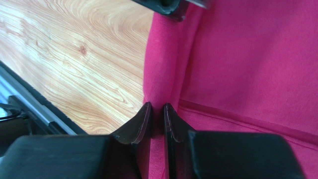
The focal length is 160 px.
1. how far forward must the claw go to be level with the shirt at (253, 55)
Projected onto the approach axis, the distance from the fingertips to the shirt at (253, 55) comes to 1.8 cm.
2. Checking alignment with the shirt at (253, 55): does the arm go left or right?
In this image, the shirt at (253, 55) sits on the gripper's right.
